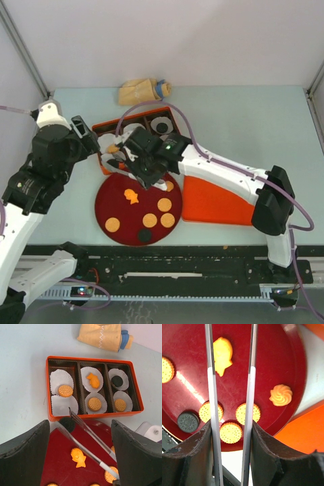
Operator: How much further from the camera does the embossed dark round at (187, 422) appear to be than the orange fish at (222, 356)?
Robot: around 44 mm
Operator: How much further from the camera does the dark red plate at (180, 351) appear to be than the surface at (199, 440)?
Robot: around 170 mm
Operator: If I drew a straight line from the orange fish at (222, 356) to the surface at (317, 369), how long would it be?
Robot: around 174 mm
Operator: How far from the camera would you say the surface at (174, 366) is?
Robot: around 265 mm
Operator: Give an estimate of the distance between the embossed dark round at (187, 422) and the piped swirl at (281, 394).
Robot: around 192 mm
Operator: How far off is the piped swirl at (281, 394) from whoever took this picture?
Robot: around 271 mm
